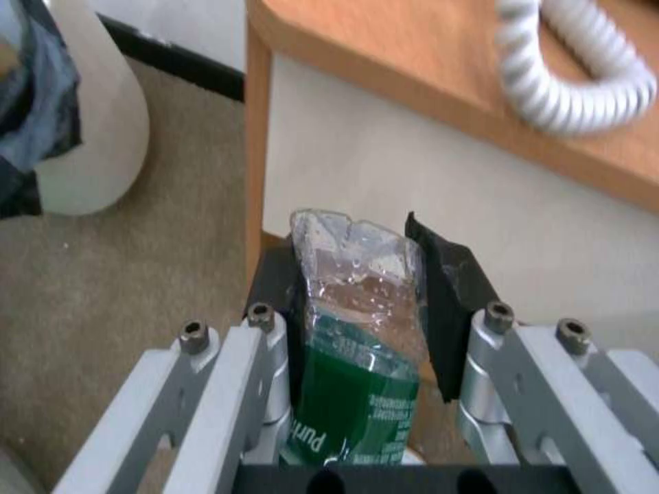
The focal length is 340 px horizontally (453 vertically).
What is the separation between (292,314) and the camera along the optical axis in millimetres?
90

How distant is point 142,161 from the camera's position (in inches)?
20.86

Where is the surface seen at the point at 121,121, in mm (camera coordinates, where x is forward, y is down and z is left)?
(462, -133, 288)

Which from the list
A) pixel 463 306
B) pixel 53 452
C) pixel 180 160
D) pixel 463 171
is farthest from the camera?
pixel 180 160

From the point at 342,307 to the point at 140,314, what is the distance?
500mm

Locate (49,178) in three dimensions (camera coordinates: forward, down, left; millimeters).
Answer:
(415, -66, 348)

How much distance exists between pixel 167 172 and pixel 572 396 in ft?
2.07

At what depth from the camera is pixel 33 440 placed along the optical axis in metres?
0.43

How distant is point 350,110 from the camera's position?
160mm

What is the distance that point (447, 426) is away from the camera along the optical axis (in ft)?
1.79

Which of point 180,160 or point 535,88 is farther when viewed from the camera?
point 180,160

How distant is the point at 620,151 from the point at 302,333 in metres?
0.15

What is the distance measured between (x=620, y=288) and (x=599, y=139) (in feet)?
0.46

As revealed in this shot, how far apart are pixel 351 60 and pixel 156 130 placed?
1.923ft

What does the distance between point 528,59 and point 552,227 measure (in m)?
0.10

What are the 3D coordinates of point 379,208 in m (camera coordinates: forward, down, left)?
(0.225, -0.020, -0.034)

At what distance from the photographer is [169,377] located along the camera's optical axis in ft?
0.24

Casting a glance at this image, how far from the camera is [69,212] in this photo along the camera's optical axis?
0.50m

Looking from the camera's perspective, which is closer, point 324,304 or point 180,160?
point 324,304

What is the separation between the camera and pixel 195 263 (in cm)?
54.6

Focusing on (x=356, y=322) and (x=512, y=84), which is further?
(x=512, y=84)

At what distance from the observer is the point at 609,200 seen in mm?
157

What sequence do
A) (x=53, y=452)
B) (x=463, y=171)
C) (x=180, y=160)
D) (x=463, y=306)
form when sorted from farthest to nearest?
(x=180, y=160) → (x=53, y=452) → (x=463, y=171) → (x=463, y=306)
